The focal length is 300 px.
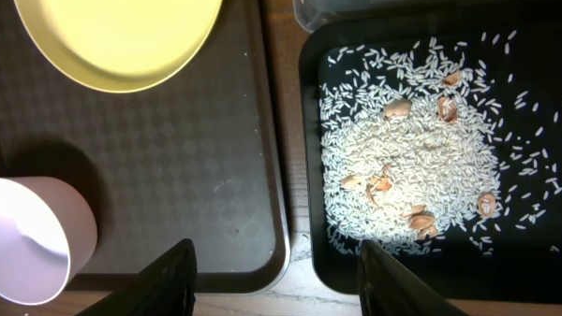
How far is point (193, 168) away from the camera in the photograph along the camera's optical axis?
10.34 inches

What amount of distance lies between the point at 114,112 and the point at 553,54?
33.3cm

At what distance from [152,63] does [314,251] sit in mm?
204

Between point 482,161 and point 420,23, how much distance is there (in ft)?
0.35

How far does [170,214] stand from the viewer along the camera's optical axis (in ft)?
0.91

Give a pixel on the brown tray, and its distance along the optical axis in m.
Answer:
(193, 157), 0.260 m

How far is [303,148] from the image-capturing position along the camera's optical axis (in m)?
0.24

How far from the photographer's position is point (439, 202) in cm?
23.0

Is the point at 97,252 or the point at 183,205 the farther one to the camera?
the point at 97,252

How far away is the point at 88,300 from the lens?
0.32 m

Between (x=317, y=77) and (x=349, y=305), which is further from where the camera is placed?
(x=349, y=305)

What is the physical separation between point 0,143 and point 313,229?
31.9 cm

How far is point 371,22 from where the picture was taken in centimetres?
20.8

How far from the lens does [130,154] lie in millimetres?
271

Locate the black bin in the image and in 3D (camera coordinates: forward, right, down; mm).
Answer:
[539,261], at (229, 191, 77)

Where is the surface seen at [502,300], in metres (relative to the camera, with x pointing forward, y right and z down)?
(0.226, 0.162, 0.105)

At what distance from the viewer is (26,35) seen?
10.45 inches

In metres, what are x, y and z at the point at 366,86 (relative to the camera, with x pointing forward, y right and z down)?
(0.225, 0.063, -0.053)

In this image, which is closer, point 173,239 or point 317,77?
point 317,77
